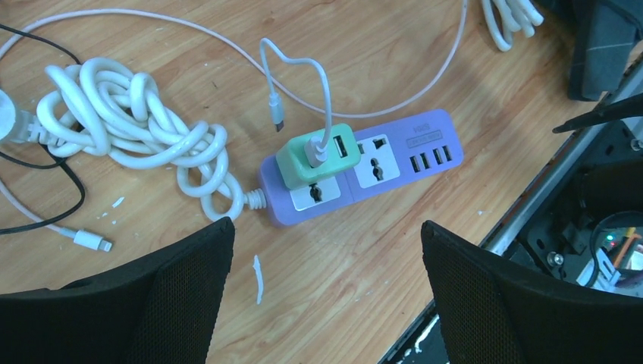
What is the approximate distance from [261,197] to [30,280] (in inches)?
5.74

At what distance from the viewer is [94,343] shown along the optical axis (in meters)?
0.062

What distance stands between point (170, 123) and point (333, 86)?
13.2 centimetres

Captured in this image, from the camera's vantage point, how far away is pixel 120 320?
0.069 meters

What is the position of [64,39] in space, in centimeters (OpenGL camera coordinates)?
(-17.8, 9.8, -21.8)

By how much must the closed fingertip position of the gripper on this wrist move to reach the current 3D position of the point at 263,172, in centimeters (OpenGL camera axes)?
(-4.1, 2.7, -6.5)

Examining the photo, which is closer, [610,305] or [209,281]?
[610,305]

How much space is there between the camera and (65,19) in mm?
220

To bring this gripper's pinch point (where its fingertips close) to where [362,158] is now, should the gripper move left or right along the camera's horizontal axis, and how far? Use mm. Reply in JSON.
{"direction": "right", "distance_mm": 26}

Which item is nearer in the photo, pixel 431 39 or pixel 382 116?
pixel 382 116

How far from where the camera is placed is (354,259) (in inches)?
10.03

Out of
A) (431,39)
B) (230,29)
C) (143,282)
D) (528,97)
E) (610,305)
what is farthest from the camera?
(528,97)

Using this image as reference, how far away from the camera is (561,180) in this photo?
324 millimetres

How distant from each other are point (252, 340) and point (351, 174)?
134 millimetres

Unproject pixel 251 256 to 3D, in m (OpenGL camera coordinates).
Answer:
(-0.054, -0.051, -0.233)

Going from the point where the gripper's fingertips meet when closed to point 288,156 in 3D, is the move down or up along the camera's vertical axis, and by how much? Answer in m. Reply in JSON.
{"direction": "up", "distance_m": 0.034}

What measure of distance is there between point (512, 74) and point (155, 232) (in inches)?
13.91

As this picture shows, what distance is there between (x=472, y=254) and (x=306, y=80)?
0.675 feet

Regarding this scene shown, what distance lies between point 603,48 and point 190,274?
388mm

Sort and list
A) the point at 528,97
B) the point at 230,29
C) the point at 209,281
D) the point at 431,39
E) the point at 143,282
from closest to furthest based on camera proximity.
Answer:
the point at 143,282
the point at 209,281
the point at 230,29
the point at 431,39
the point at 528,97

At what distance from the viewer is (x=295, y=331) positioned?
235mm

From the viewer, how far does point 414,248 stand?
271 mm

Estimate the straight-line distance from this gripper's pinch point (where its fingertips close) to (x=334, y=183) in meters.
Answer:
0.080

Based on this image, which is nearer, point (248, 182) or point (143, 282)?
point (143, 282)

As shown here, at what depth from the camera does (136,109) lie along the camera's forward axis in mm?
187

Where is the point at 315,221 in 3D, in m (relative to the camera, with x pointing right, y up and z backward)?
(-0.009, -0.027, -0.250)

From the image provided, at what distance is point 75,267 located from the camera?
0.664 feet
